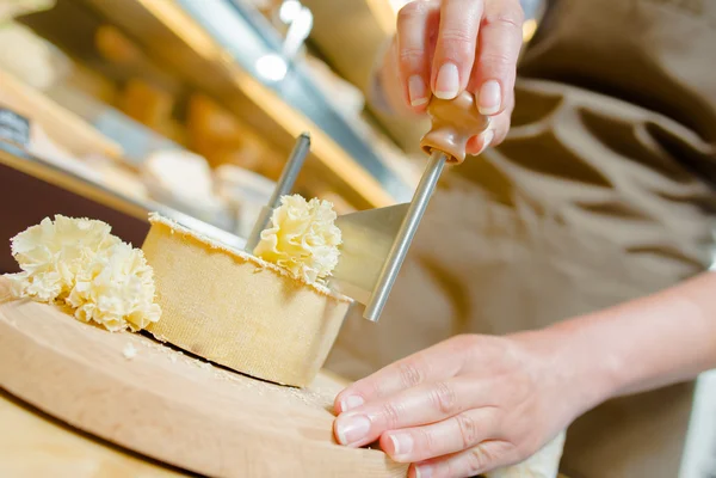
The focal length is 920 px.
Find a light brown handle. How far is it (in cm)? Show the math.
Pixel: (452, 126)
Edge pixels: (430, 153), (471, 95)
Apparent size = √((471 - 430)² + (153 - 95)²) = 71 px
Actual size ≈ 3.6 cm
Distance = focal length × actual size / apparent size = 920 × 3.6 / 71 = 46.6 cm
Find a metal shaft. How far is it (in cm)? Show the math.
Pixel: (405, 236)
Edge pixels: (369, 319), (440, 152)
Apparent size = √((440 - 369)² + (319 - 152)²) = 181 px
Actual size ≈ 9.0 cm
Distance = focal length × actual size / apparent size = 920 × 9.0 / 181 = 45.7 cm
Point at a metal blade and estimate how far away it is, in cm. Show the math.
Pixel: (365, 249)
Edge pixels: (346, 294), (383, 208)
Apparent size = √((383 - 346)² + (294 - 208)²) = 94 px
Actual size ≈ 4.9 cm
Distance = focal length × actual size / apparent size = 920 × 4.9 / 94 = 48.0 cm
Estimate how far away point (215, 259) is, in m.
0.463
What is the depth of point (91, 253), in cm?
43.6
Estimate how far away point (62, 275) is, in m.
0.433
